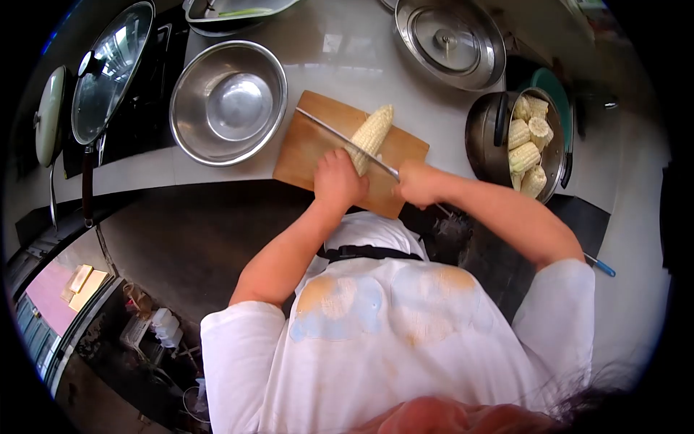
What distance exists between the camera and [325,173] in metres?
0.389

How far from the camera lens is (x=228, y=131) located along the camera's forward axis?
406 mm

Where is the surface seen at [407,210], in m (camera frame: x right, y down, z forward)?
(0.440, -0.049, 1.389)

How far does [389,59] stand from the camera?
40.6cm

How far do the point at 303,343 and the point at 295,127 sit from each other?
394mm

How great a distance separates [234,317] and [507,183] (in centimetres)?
55.4

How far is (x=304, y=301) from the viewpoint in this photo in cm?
22.7

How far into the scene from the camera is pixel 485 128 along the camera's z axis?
0.391 meters

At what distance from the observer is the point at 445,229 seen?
1445 millimetres

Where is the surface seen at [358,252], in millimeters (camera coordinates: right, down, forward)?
(32, 58, 368)

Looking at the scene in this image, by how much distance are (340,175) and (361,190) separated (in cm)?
5.0

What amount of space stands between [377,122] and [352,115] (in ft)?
0.211

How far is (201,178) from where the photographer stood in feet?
1.472

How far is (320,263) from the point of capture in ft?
1.405

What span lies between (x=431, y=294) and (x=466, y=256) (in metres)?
1.693

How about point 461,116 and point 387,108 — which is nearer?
point 387,108

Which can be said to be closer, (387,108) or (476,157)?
(387,108)

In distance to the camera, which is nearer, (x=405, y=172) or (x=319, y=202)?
(x=405, y=172)

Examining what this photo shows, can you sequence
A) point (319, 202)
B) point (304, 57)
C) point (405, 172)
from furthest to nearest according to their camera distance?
point (304, 57) > point (319, 202) > point (405, 172)

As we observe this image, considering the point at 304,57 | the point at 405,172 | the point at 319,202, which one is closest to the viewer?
the point at 405,172

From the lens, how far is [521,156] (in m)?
0.341

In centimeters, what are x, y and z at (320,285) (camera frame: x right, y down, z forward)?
(-2.1, 7.6, 24.0)

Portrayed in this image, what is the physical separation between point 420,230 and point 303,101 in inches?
50.13
